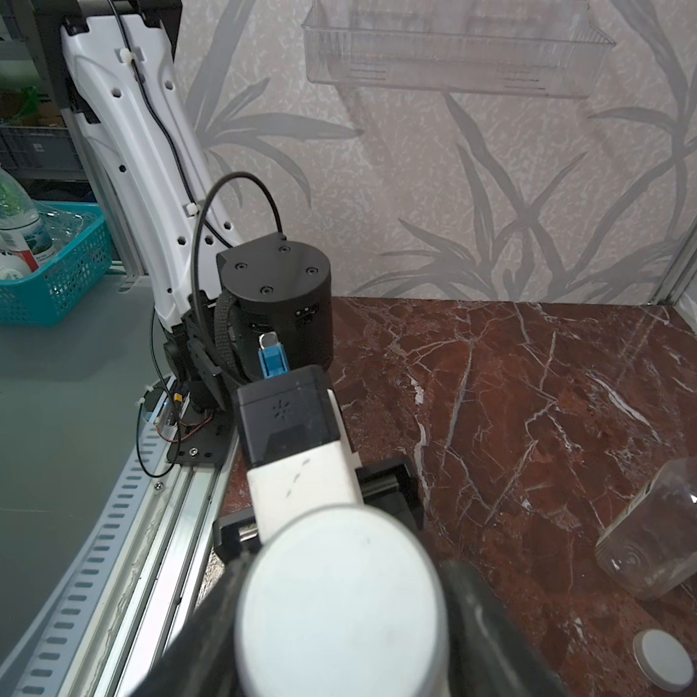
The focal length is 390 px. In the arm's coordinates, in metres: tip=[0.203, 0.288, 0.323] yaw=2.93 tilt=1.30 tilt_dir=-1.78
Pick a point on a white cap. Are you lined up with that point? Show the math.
White cap: pixel (341, 628)
Going straight down, the gripper lands at: (348, 575)
Offset right in the picture ~ -0.001 m
Offset up in the picture ~ -0.016 m
Picture right, in the arm's axes = (cos(yaw), sin(yaw)) = (cos(2.93), sin(2.93)) = (-0.978, 0.210)
Picture up, in the arm's axes = (-sin(yaw), cos(yaw)) = (-0.210, -0.978)
Move = offset right * picture right + offset up * picture up = -0.001 * (-0.978, 0.210) + (-0.016) * (-0.210, -0.978) = (0.004, 0.015) m
Goal = tip + move = (0.203, 0.288) + (0.004, 0.015) = (0.207, 0.303) m
Length of the move = sqrt(0.004**2 + 0.015**2) = 0.016 m
Lined up (within 0.02 m)? 0.016 < 0.02, so yes
